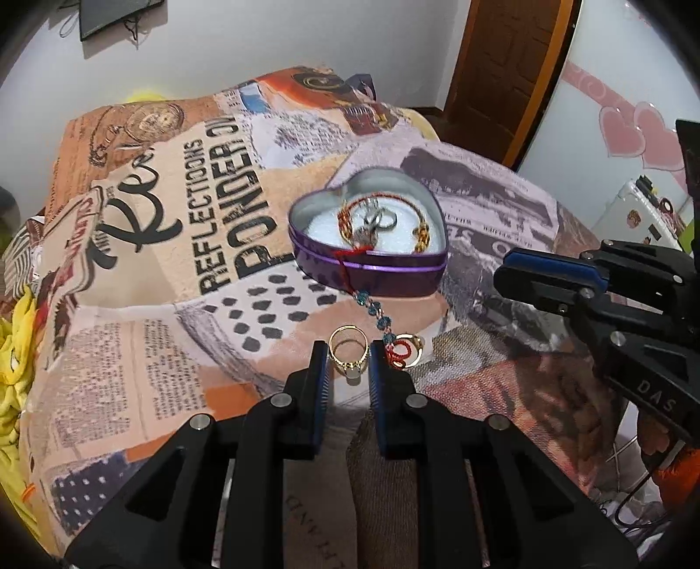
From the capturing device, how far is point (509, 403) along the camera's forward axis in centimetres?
11.9

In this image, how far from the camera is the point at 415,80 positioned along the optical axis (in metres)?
1.519

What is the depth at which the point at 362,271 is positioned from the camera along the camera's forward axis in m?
0.149

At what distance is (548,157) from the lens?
2.716 feet

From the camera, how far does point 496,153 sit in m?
1.583

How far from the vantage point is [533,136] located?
848 millimetres

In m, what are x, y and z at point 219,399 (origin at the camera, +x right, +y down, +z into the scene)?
(-0.059, 0.052, 0.102)

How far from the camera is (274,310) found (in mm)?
155

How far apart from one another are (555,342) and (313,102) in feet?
2.013

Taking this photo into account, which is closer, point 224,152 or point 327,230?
point 327,230

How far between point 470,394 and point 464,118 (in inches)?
86.26

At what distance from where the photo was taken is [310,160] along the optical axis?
25.6 cm

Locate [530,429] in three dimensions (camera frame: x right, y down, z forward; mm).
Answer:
(99, 81, 107)

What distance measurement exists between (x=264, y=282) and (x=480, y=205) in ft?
0.634

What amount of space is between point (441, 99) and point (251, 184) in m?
2.225

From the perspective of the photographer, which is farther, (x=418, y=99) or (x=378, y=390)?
(x=418, y=99)

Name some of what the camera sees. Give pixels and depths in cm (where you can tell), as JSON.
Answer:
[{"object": "beaded red-thread bracelet", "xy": [372, 307]}, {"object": "gold ring", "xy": [411, 346]}, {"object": "wooden door", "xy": [512, 66]}, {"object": "bedspread", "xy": [175, 245], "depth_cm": 17.9}, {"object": "red-gold bracelet", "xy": [420, 232]}, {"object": "purple heart-shaped tin", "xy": [372, 267], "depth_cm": 14.5}]

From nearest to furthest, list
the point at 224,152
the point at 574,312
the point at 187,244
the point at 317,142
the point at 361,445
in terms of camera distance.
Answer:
the point at 574,312
the point at 361,445
the point at 187,244
the point at 224,152
the point at 317,142
